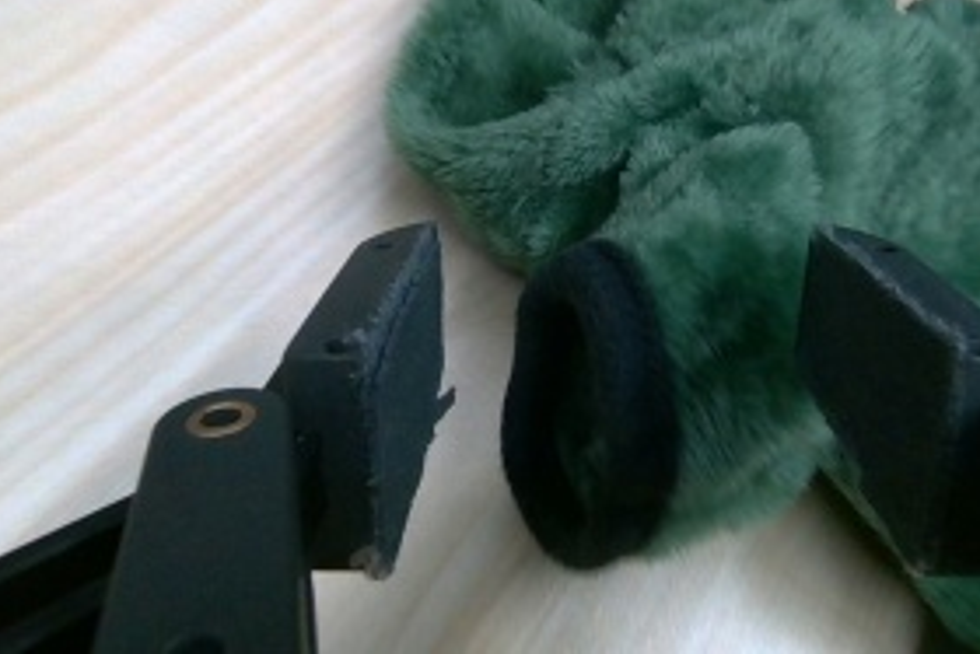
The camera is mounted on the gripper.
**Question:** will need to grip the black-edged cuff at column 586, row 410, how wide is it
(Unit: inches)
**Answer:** About 1.2 in.

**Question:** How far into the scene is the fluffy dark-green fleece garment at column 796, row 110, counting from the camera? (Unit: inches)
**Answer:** About 5.6 in.

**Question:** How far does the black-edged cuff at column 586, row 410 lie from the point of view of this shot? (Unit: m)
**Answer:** About 0.121 m.

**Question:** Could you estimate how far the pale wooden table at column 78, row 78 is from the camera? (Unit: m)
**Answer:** About 0.175 m.

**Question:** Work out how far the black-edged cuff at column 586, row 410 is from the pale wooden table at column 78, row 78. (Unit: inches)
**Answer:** About 5.6 in.

